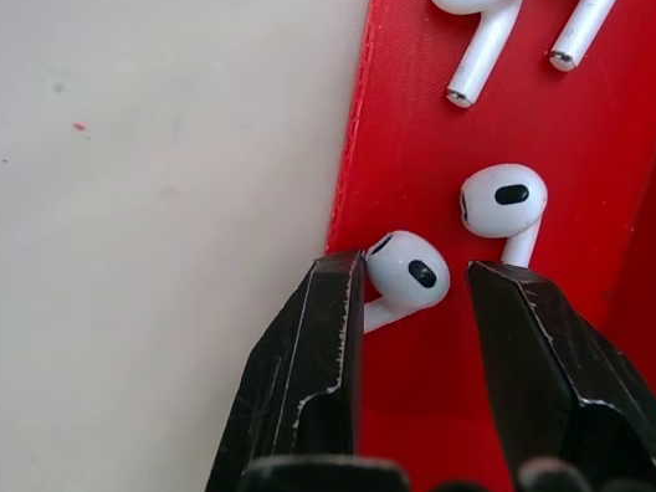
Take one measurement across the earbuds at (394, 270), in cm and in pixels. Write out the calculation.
Real size ≈ 1.7 cm
Opposite edges: (381, 238), (412, 313)
Size in the image = sqrt((412 - 381)^2 + (313 - 238)^2) = 81 px
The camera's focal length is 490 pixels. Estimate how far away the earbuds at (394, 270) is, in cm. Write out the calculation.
Depth = focal length * real size / size in the image = 490 * 1.7 / 81 = 10.3 cm
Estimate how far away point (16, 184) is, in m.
0.096
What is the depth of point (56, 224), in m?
0.099
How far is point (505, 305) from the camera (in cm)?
8.1
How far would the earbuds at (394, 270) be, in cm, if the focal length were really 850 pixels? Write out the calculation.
Depth = focal length * real size / size in the image = 850 * 1.7 / 81 = 17.8 cm
